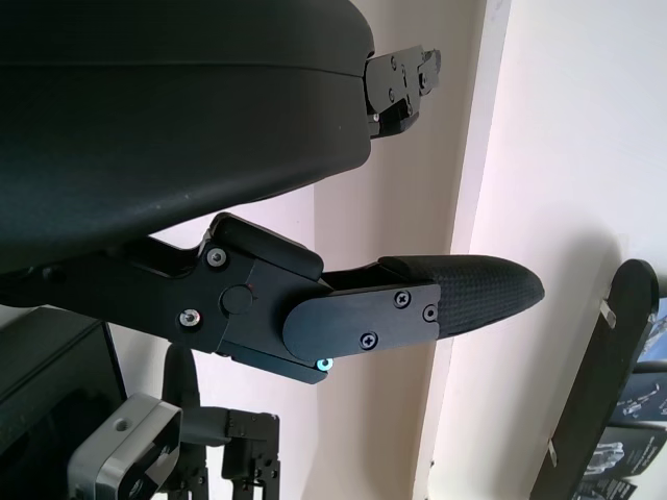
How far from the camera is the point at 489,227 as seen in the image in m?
0.741

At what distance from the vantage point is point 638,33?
0.592 metres

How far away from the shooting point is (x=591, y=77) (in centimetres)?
61.9

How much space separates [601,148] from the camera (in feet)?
2.192

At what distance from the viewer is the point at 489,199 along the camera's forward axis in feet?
2.345

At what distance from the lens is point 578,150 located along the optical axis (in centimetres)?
67.1

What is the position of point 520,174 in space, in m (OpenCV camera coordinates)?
(0.320, -0.122, 0.692)

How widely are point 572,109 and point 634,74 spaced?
3.69 inches

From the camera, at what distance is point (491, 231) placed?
29.30 inches

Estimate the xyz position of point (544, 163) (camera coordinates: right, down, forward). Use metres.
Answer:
(0.356, -0.140, 0.683)

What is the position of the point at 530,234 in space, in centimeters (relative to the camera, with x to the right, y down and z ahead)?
(36.4, -2.1, 74.6)

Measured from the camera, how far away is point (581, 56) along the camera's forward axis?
0.606 metres

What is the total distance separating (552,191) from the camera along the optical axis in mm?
705
